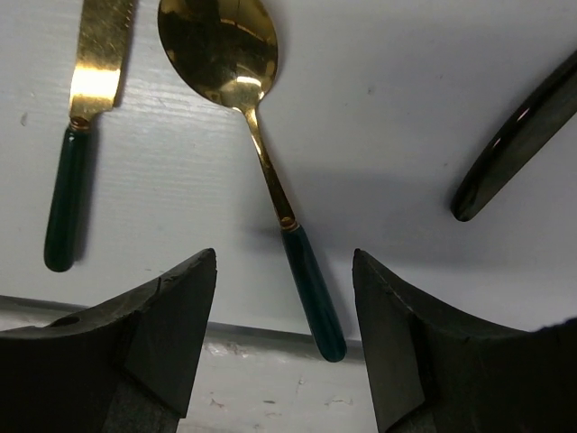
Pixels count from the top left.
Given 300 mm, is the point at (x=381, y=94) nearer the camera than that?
yes

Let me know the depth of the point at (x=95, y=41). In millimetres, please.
129 mm

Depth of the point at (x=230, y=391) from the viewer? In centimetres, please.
22.7 cm

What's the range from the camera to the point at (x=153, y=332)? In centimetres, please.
8.6 cm

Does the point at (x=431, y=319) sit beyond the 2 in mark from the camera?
yes

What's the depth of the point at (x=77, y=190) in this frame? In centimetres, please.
16.0 cm

